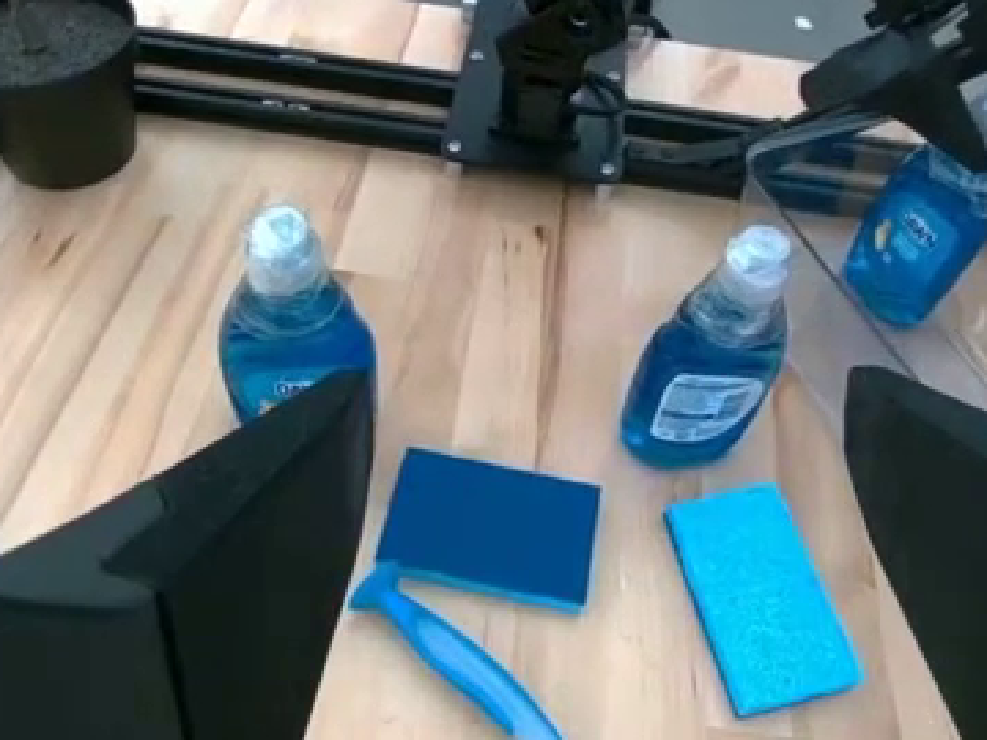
Listing them right to left as the camera sees them, which should I name first, the dark blue rectangular sponge at (489,527) or the light blue sponge at (777,634)? The light blue sponge.
Starting at the light blue sponge at (777,634) and applying the offset to the dark blue rectangular sponge at (489,527) twice, on which side of the dark blue rectangular sponge at (489,527) do you land, right or left? Left.
